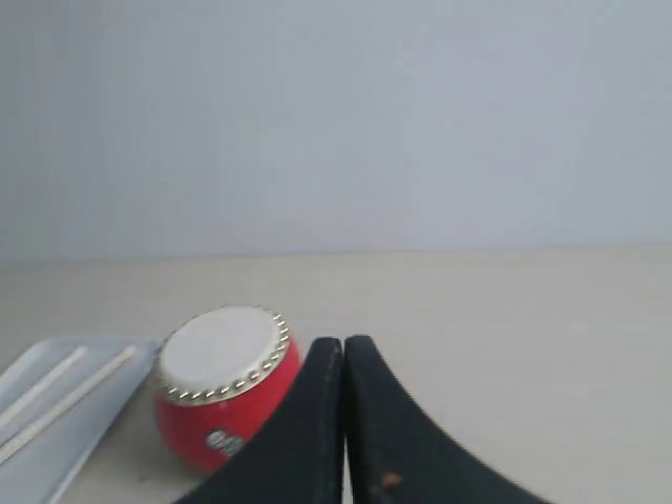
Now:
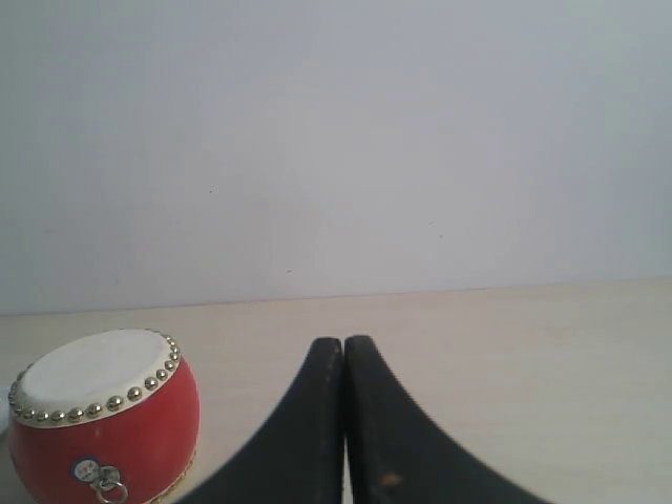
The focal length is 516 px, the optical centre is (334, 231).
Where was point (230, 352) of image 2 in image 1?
[326, 311]
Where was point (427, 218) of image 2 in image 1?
[523, 182]
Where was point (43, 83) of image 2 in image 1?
[145, 54]
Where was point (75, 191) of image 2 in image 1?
[180, 155]
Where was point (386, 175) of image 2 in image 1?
[481, 139]
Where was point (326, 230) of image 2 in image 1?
[416, 192]
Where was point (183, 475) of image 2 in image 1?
hidden
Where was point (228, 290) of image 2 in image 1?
[321, 245]
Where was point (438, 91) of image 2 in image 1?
[544, 50]
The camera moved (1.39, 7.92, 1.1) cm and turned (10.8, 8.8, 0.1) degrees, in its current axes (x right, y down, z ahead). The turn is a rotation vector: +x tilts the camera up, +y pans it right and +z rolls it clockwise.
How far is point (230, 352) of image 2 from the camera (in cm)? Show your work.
Same point in image 1: (326, 311)
Lens distortion: small
Without the rotation = (326, 311) rotated by (-10.8, -8.8, -0.1) degrees = (244, 417)
Disparity in y = 417 - 352 = 65 px
Pixels from centre = 417 - 231 = 186 px
Depth = (focal length · move down - pixels from centre · move ahead) / disparity = (516 · 7.92 - 186 · 1.1) / 65 = (4086.72 - 204.6) / 65 = 3882.12 / 65 = 59.7 cm
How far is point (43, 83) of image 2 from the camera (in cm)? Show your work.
Same point in image 1: (145, 54)
Lens distortion: small
Without the rotation = (145, 54) rotated by (-10.8, -8.8, -0.1) degrees = (60, 149)
Disparity in y = 149 - 83 = 66 px
Pixels from centre = 149 - 231 = -82 px
Depth = (focal length · move down - pixels from centre · move ahead) / disparity = (516 · 7.92 - (-82) · 1.1) / 66 = (4086.72 - (-90.2)) / 66 = 4176.92 / 66 = 63.3 cm
